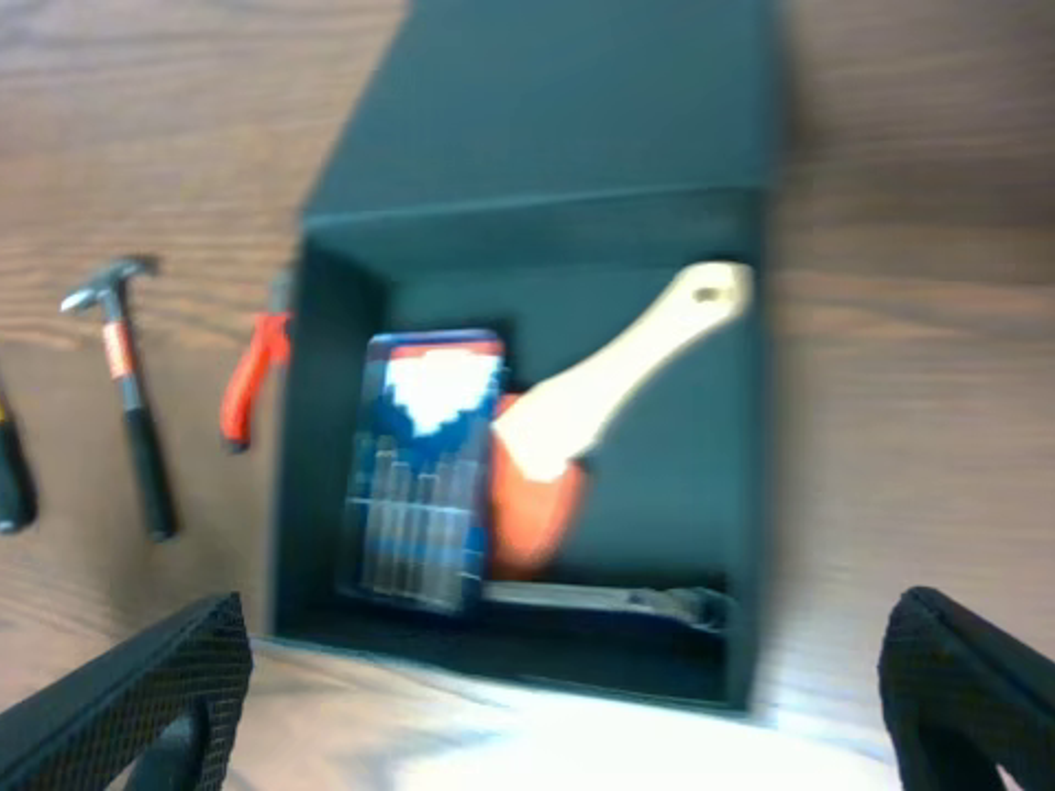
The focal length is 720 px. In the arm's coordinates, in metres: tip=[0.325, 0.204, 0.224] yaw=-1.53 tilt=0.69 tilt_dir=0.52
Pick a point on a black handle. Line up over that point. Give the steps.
Black handle: pixel (152, 484)
Where the gripper would land: (717, 560)
Error right in the picture ≈ -0.320 m
Error up in the picture ≈ 0.034 m
Picture right, in the arm's axes = (cos(yaw), sin(yaw)) = (cos(-1.53), sin(-1.53)) = (0.041, -0.999)
Picture up, in the arm's axes = (-sin(yaw), cos(yaw)) = (0.999, 0.041)
Move = error right * picture right + error up * picture up = -0.320 * (0.041, -0.999) + 0.034 * (0.999, 0.041) = (0.021, 0.321) m
Goal = tip + move = (0.325, 0.204) + (0.021, 0.321) = (0.346, 0.525) m
Distance to move = sqrt(0.021^2 + 0.321^2) = 0.322 m
Lined up before moving (within 0.02 m)? 0.322 >= 0.02, so no
